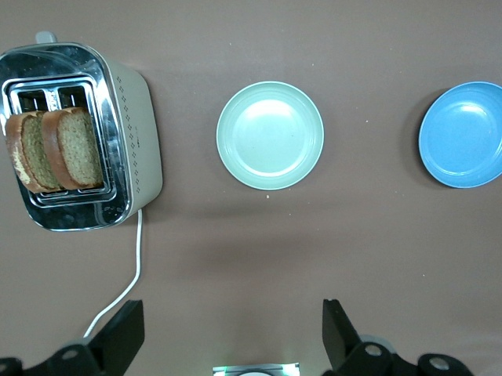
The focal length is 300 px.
With x growing to the right, is centre_x minus the toaster's x less than zero? Answer: No.
If I push the toaster from its right side, will it move away from the centre or toward the centre of the photo? Answer: Away from the centre.
